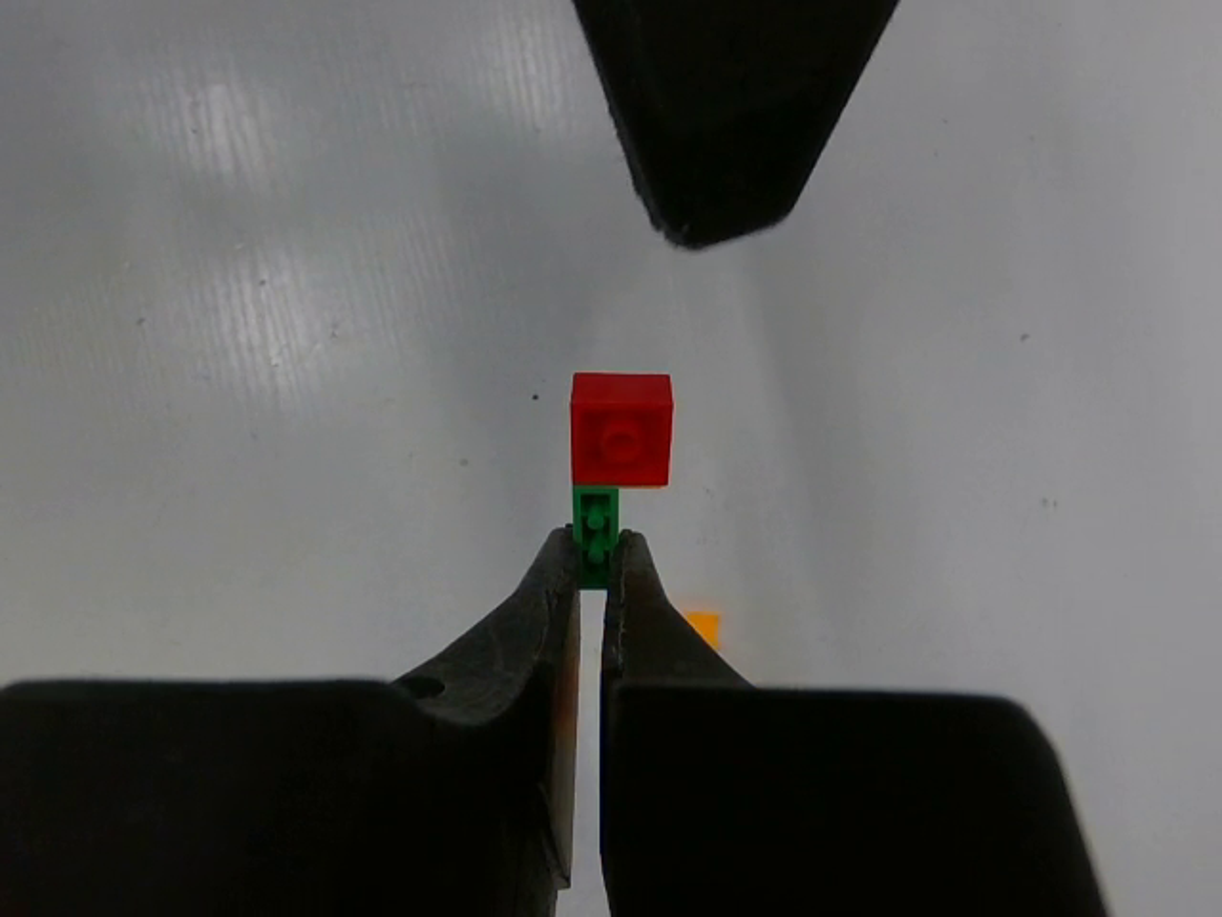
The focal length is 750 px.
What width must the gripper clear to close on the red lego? I'd say 0.016 m.
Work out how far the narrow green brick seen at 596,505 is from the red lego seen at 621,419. Close to 0.020 m.
